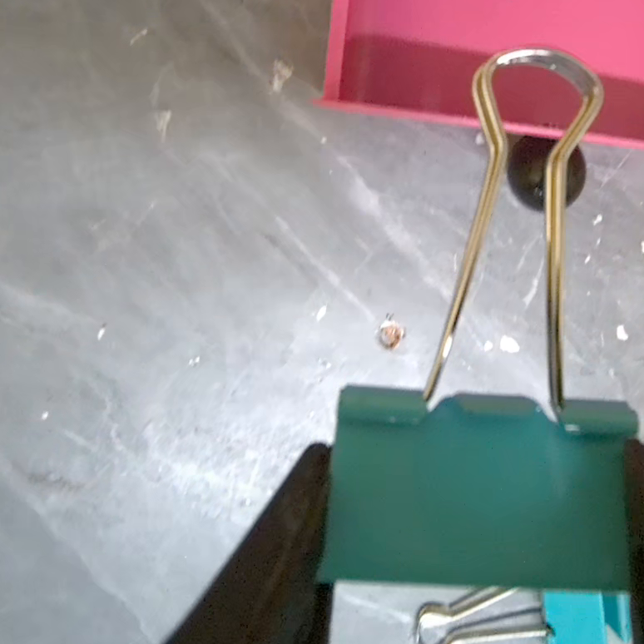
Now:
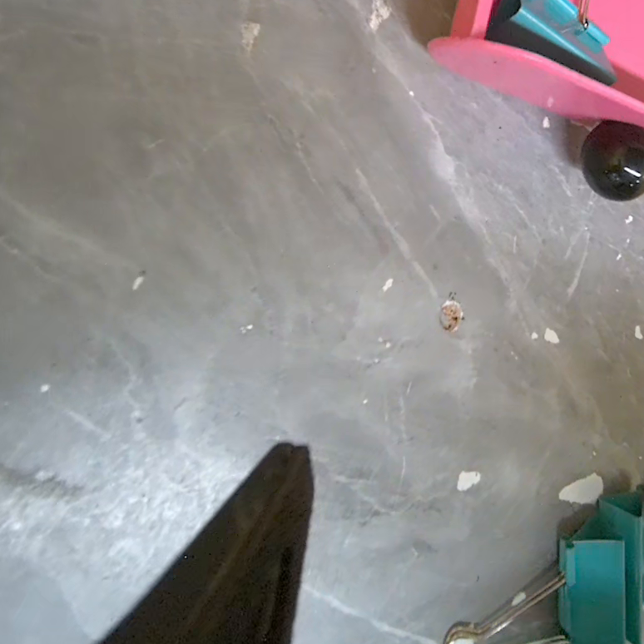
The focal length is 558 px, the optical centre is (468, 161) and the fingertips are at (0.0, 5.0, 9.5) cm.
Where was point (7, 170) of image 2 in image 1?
out of view
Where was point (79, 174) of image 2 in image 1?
[44, 257]
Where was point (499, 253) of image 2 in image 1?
[438, 272]
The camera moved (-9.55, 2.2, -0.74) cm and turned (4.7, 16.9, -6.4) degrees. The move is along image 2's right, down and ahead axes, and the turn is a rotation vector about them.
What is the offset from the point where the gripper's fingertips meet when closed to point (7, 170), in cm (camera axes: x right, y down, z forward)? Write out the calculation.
Match in image 1: out of view, so can't triangulate
Estimated depth ≈ 13.6 cm
Right of the camera = (x − centre x) × depth / focal length = (7 − 468) × 13.6 / 558 = -11.2 cm
Down from the camera = (y − centre y) × depth / focal length = (170 − 161) × 13.6 / 558 = 0.2 cm
From the fingertips = (right, down, depth) − fingertips = (-11.2, 0.2, 13.6) − (0.0, 5.0, 9.5) = (-11.2, -4.8, 4.1) cm
Between the fingers? no
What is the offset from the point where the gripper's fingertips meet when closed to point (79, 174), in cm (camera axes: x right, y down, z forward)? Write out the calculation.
Match in image 1: (44, 257)
Lens distortion: small
Corrected for the turn = (44, 257) rotated by (-4.7, -16.9, 6.4) degrees = (-333, 271)
Disparity in x = -333 − 79 = -412 px
Pixels from centre = -333 − 468 = -801 px
Depth = (focal length × move right − pixels from centre × move ahead) / disparity = (558 × (-9.55) − (-801) × (-0.74)) / (-412) = (-5328.9 − 592.74) / (-412) = -5921.64 / (-412) = 14.4 cm
Right of the camera = (x − centre x) × depth / focal length = (79 − 468) × 14.4 / 558 = -10.0 cm
Down from the camera = (y − centre y) × depth / focal length = (174 − 161) × 14.4 / 558 = 0.3 cm
From the fingertips = (right, down, depth) − fingertips = (-10.0, 0.3, 14.4) − (0.0, 5.0, 9.5) = (-10.0, -4.7, 4.9) cm
Between the fingers? no
